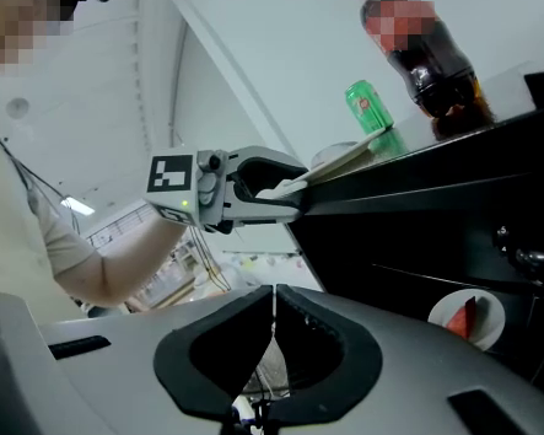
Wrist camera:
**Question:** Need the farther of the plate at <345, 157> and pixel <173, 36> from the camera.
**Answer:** pixel <173, 36>

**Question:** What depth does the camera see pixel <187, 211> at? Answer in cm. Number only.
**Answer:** 19.2

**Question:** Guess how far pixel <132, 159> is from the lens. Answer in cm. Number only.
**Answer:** 272.6

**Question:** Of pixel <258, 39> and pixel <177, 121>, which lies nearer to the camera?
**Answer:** pixel <258, 39>

